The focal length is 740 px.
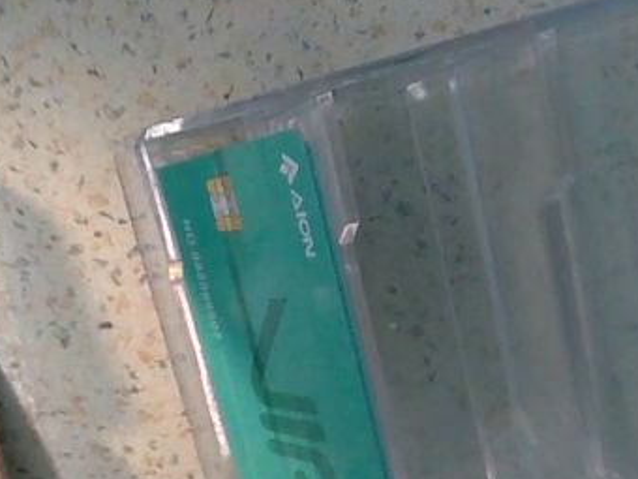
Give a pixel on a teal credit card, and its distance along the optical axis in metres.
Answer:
[282,348], 0.142 metres

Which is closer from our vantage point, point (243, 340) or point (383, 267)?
point (243, 340)

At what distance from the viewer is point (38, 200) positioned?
0.572 ft

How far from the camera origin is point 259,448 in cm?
15.6

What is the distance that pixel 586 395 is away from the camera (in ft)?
0.58

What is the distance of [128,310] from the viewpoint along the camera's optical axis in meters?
0.18

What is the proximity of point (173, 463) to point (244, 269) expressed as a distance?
6.9 centimetres

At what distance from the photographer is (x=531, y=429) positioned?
0.18 m

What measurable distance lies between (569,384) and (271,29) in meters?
0.11

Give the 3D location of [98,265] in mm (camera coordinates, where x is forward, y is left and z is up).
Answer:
(176, 54, -6)

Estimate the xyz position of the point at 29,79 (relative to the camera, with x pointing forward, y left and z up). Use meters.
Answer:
(0.171, 0.069, 0.038)

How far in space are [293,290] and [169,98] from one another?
0.06 meters

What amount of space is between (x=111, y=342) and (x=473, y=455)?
9.4 centimetres

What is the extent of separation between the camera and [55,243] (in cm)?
17.6

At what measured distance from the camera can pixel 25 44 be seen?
0.556 ft

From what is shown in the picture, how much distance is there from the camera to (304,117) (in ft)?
0.41

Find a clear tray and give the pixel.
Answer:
(546, 275)

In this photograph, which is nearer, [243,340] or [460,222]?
[243,340]
